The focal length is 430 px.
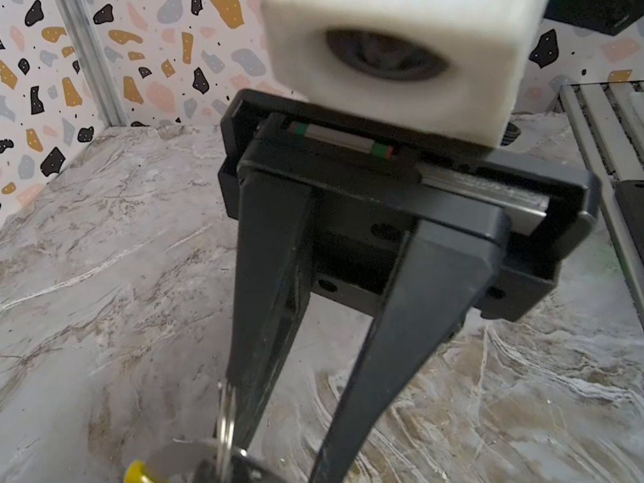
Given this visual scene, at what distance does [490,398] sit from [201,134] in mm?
531

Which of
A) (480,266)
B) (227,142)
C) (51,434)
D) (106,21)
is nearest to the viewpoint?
(480,266)

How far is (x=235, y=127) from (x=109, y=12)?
725 mm

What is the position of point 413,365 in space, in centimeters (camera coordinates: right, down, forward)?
(2.0, 2.7, 10.9)

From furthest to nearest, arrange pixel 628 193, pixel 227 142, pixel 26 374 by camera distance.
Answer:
1. pixel 628 193
2. pixel 26 374
3. pixel 227 142

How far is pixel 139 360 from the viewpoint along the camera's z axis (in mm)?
367

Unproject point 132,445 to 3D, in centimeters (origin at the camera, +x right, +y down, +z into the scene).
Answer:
(-14.9, 15.1, 31.1)

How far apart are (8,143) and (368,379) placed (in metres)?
0.698

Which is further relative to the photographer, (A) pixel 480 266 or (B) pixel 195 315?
(B) pixel 195 315

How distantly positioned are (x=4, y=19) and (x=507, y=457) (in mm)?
773

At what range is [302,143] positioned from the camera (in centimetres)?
12.4

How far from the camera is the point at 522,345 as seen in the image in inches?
14.83

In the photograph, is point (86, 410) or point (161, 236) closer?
point (86, 410)

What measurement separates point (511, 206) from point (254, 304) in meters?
0.071

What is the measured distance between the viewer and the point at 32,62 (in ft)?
1.978

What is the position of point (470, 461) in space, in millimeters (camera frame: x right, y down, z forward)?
(91, 134, 311)

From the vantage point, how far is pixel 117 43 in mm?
706

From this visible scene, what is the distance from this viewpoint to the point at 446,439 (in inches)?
12.64

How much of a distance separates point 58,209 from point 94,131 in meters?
0.262

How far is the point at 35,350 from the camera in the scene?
14.77 inches

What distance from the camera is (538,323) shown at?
391 mm

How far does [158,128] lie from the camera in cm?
70.9

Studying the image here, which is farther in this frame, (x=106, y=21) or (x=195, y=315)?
(x=106, y=21)
